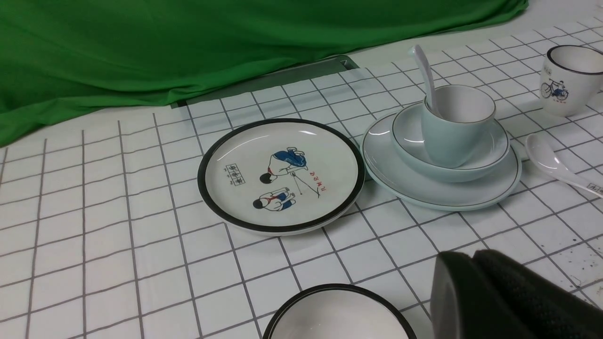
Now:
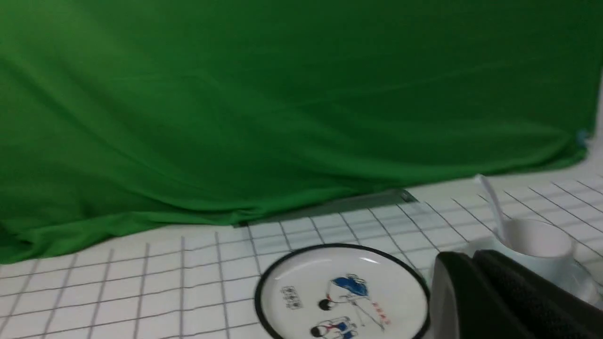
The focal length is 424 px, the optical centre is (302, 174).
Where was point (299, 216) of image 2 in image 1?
[239, 91]
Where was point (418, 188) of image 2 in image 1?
[359, 52]
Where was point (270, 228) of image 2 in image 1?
[210, 105]
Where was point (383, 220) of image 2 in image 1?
[323, 90]
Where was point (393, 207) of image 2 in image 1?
[333, 76]
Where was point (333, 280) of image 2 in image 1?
[274, 155]
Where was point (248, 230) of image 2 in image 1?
[188, 109]
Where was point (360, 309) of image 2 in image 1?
[298, 179]
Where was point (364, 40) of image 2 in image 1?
out of view
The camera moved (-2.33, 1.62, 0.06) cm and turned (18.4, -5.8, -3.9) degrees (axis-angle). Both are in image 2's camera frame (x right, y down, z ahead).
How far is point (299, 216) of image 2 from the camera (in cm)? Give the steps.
In image 1: (239, 91)
Lens distortion: small
Corrected for the turn = (239, 91) rotated by (-18.4, 5.8, 3.9) degrees = (284, 226)
Disparity in x = 284 - 299 = -15 px
Pixels from centre = 284 - 302 = -18 px
Depth = (focal length × move right - pixels from centre × move ahead) / disparity = (424 × (-2.33) - (-18) × 0.06) / (-15) = (-987.92 - (-1.08)) / (-15) = -986.84 / (-15) = 65.8 cm
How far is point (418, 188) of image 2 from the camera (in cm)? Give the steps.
In image 1: (359, 52)
Lens distortion: small
Corrected for the turn = (359, 52) rotated by (-18.4, 5.8, 3.9) degrees = (404, 196)
Disparity in x = 404 - 418 = -14 px
Pixels from centre = 404 - 302 = 102 px
Depth = (focal length × move right - pixels from centre × move ahead) / disparity = (424 × (-2.33) - 102 × 0.06) / (-14) = (-987.92 - 6.12) / (-14) = -994.04 / (-14) = 71.0 cm
